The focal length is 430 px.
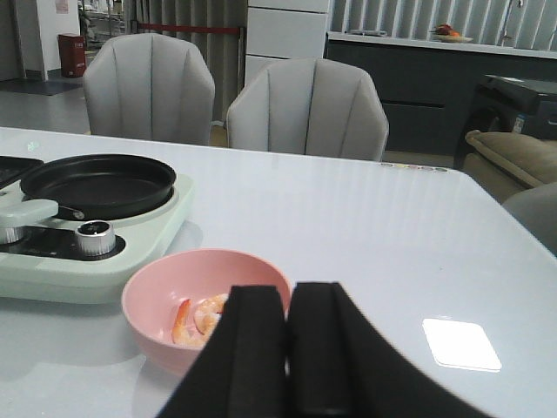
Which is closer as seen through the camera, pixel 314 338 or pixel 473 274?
pixel 314 338

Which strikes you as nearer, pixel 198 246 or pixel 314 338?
pixel 314 338

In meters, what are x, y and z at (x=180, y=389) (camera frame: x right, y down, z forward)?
(-0.016, 0.032, 0.072)

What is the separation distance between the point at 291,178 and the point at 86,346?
48.4 cm

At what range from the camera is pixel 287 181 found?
755 millimetres

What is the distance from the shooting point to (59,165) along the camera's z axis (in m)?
0.523

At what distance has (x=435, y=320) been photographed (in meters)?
0.430

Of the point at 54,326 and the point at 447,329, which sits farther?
the point at 447,329

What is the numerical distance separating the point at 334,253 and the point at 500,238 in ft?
0.850

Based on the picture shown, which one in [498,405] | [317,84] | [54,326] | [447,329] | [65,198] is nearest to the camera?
[498,405]

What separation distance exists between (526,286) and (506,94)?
5.310ft

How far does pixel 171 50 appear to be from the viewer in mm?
1722

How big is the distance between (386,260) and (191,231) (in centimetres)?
24.9

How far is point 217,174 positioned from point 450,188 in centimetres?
42.5

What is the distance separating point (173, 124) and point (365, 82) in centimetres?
84.7

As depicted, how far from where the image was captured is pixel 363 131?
124.5cm

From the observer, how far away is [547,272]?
1.756ft

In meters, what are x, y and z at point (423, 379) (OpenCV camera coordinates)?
(0.025, 0.031, 0.073)

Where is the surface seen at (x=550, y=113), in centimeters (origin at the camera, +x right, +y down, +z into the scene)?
(102.3, -31.8, 161.1)

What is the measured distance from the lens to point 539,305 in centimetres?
46.9

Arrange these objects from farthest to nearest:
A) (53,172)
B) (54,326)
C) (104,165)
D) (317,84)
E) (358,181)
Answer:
(317,84) > (358,181) > (104,165) > (53,172) > (54,326)

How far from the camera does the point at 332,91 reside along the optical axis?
4.310ft

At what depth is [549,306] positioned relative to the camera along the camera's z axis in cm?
46.9
